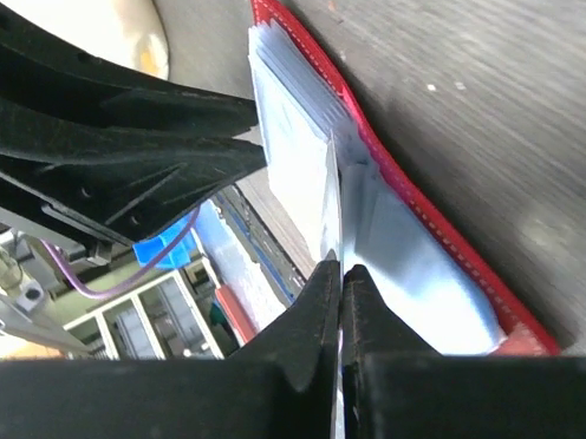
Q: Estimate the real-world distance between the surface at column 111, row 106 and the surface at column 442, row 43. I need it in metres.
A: 0.168 meters.
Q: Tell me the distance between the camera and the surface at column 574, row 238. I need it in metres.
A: 0.106 meters.
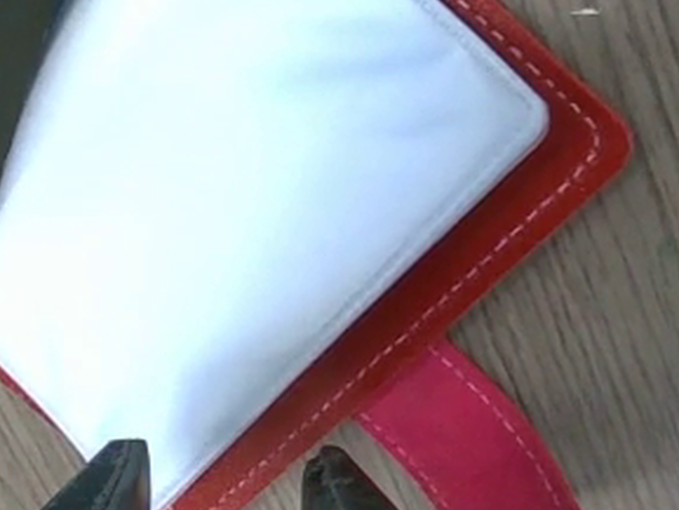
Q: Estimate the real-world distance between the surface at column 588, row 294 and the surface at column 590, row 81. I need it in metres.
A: 0.031 meters.
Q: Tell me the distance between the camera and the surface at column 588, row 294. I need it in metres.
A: 0.151 meters.
